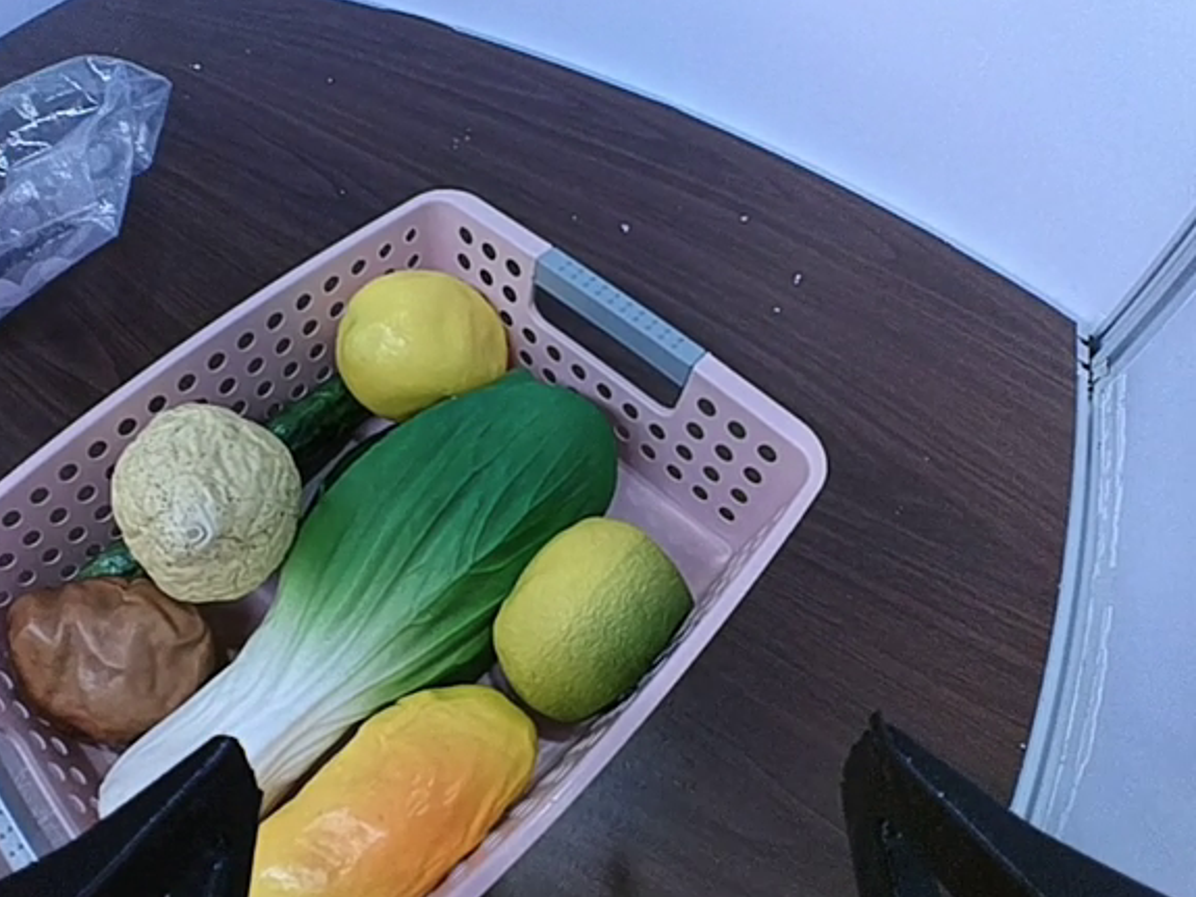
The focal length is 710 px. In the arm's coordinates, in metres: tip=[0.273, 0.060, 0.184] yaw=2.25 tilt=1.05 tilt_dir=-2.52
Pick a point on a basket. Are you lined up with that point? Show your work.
Basket: pixel (722, 471)
Going straight down, the gripper lands at: (514, 819)
Offset right in the image ≈ 0.084 m
Offset up in the image ≈ 0.134 m
Image right, in the arm's axes = (cos(yaw), sin(yaw)) = (cos(2.25), sin(2.25)) = (-0.628, 0.778)
Image up, in the arm's axes = (-sin(yaw), cos(yaw)) = (-0.778, -0.628)
Move = offset right × image right + offset up × image up = 0.084 × (-0.628, 0.778) + 0.134 × (-0.778, -0.628) = (-0.157, -0.019) m
Goal = tip + move = (0.273, 0.060) + (-0.157, -0.019) = (0.116, 0.041) m
Length of the move = √((-0.157)² + (-0.019)²) = 0.158 m
Lined up (within 0.02 m)? 0.158 ≥ 0.02, so no
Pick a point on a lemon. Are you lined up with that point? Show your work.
Lemon: pixel (421, 338)
Going straight down, the gripper lands at: (514, 819)
Offset right in the image ≈ -0.039 m
Offset up in the image ≈ 0.176 m
Image right, in the arm's axes = (cos(yaw), sin(yaw)) = (cos(2.25), sin(2.25)) = (-0.628, 0.778)
Image up, in the arm's axes = (-sin(yaw), cos(yaw)) = (-0.778, -0.628)
Move = offset right × image right + offset up × image up = -0.039 × (-0.628, 0.778) + 0.176 × (-0.778, -0.628) = (-0.112, -0.141) m
Goal = tip + move = (0.273, 0.060) + (-0.112, -0.141) = (0.161, -0.081) m
Length of the move = √((-0.112)² + (-0.141)²) = 0.180 m
Lined up (within 0.02 m)? 0.180 ≥ 0.02, so no
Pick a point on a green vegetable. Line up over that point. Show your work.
Green vegetable: pixel (408, 556)
Going straight down, the gripper lands at: (514, 819)
Offset right in the image ≈ -0.036 m
Offset up in the image ≈ 0.086 m
Image right, in the arm's axes = (cos(yaw), sin(yaw)) = (cos(2.25), sin(2.25)) = (-0.628, 0.778)
Image up, in the arm's axes = (-sin(yaw), cos(yaw)) = (-0.778, -0.628)
Move = offset right × image right + offset up × image up = -0.036 × (-0.628, 0.778) + 0.086 × (-0.778, -0.628) = (-0.044, -0.082) m
Goal = tip + move = (0.273, 0.060) + (-0.044, -0.082) = (0.229, -0.022) m
Length of the move = √((-0.044)² + (-0.082)²) = 0.093 m
Lined up before the move (within 0.02 m)? 0.093 ≥ 0.02, so no
